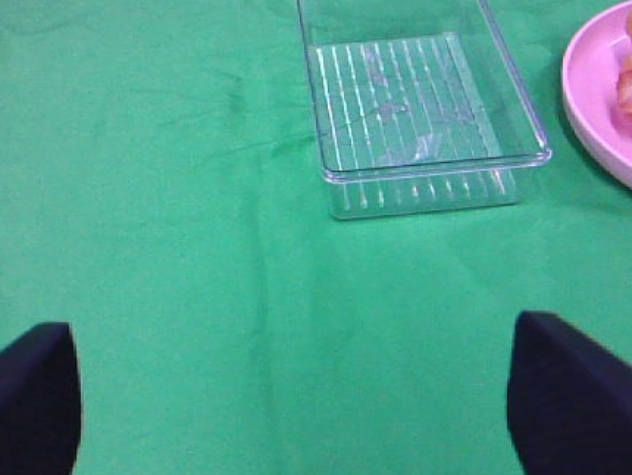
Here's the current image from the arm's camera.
pixel (604,171) depth (from camera) (metres): 0.475
camera-nearest of pixel (601,159) and pixel (566,474): pixel (566,474)
shallower of pixel (463,69) and pixel (322,334): pixel (322,334)
pixel (230,27) distance from viewpoint (metres): 0.570
camera range to pixel (579,75) (metres): 0.508
straight-line distance pixel (604,171) to pixel (579,75) (metres): 0.078
